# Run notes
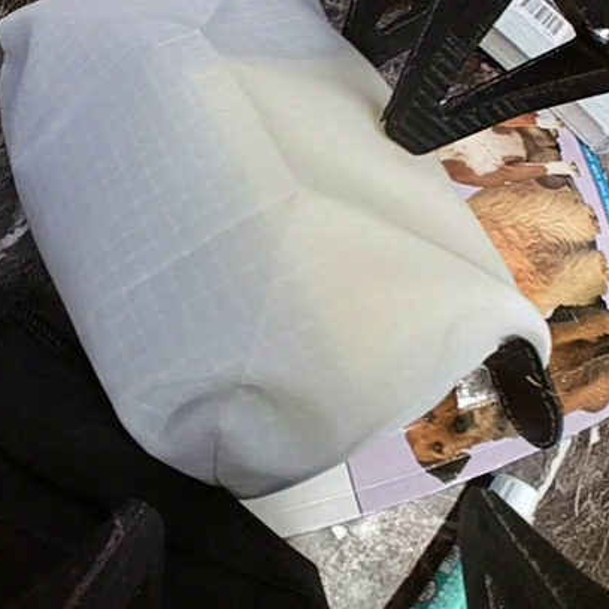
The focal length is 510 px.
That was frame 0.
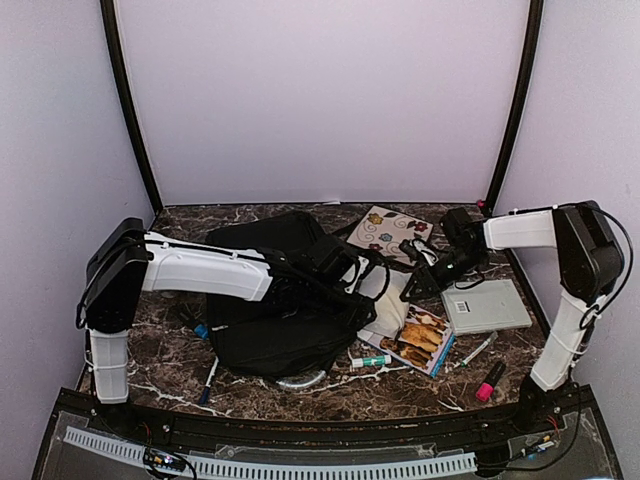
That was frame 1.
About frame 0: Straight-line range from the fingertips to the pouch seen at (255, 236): 6 cm.
